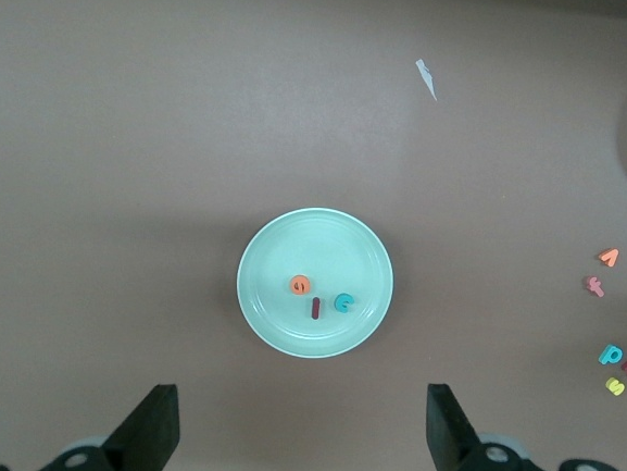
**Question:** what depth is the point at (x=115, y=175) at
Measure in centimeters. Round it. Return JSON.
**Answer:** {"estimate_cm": 53}

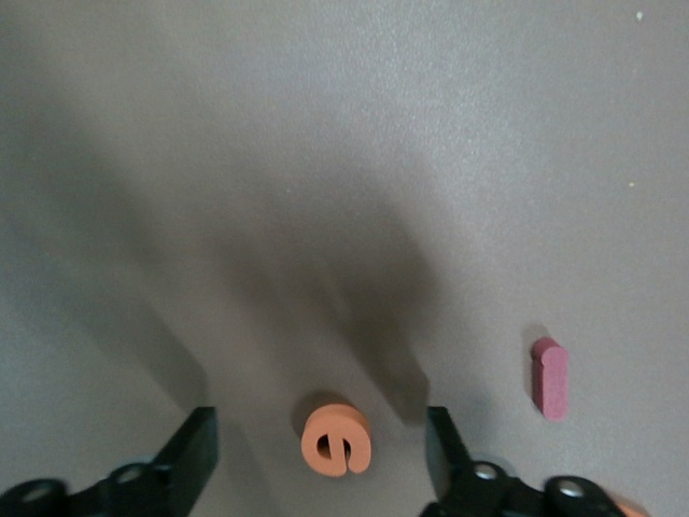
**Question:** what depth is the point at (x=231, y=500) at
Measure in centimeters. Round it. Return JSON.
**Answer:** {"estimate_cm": 16}

